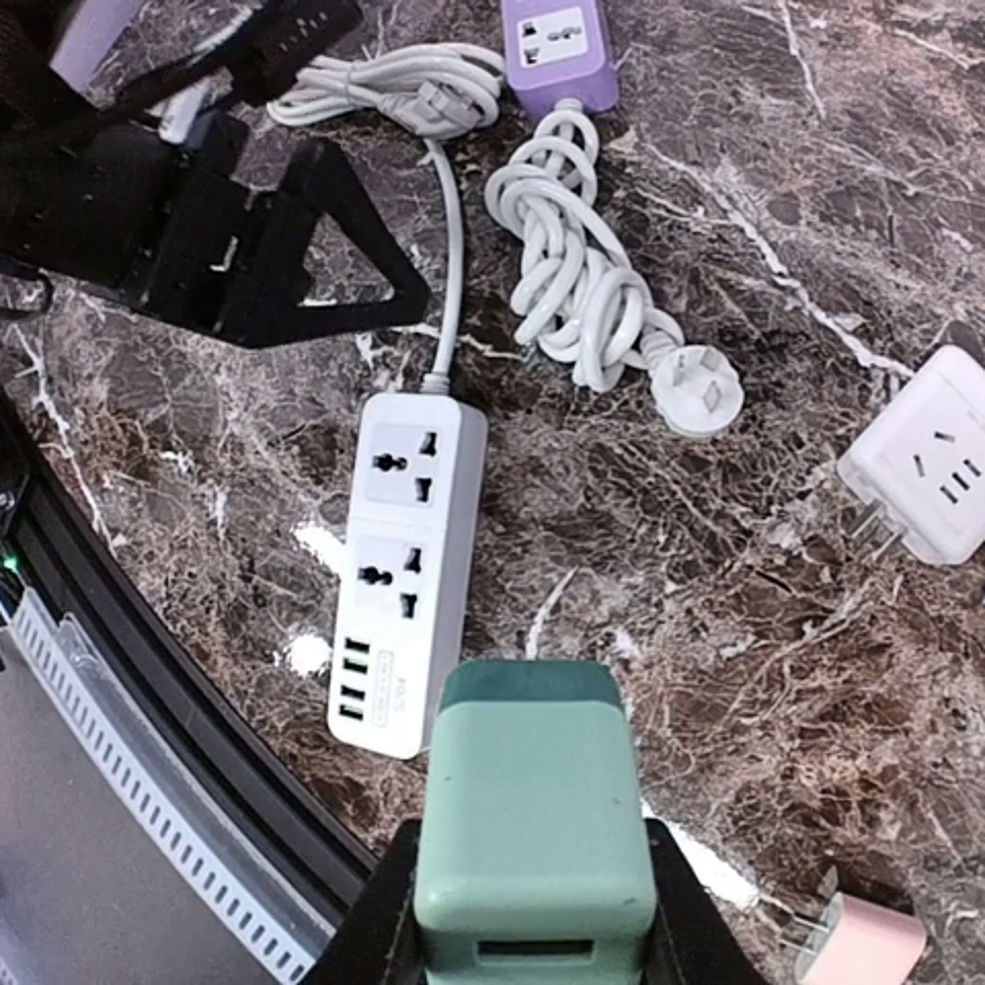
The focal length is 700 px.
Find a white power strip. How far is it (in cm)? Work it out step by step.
Position in the image: (415, 501)
Edge pixels: (384, 754), (427, 395)
Size in pixels = √((427 - 384)² + (754 - 395)²) = 362 px
Actual size ≈ 15.8 cm
Depth = focal length × actual size / size in pixels = 700 × 15.8 / 362 = 30.6 cm
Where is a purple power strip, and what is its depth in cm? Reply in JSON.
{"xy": [557, 40], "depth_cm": 29.4}
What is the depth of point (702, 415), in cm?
25.3
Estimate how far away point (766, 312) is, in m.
0.286
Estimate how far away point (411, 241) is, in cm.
34.3
